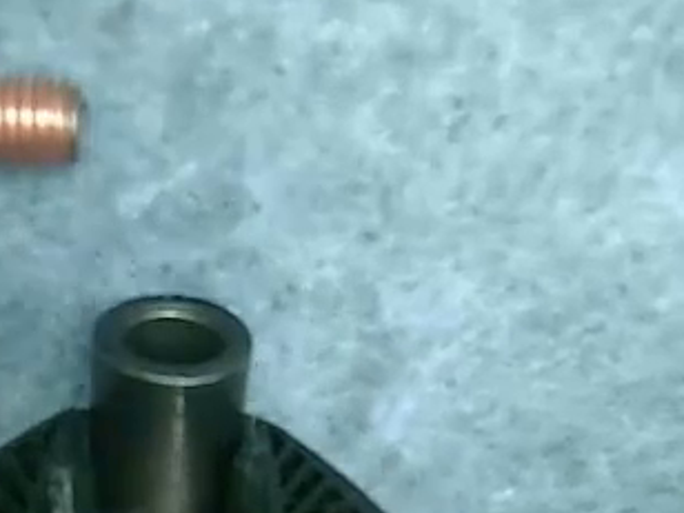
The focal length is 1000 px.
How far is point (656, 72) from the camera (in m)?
0.104
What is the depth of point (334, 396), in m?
0.124
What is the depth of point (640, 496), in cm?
13.0
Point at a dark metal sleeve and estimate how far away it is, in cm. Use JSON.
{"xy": [156, 380], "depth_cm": 10.4}
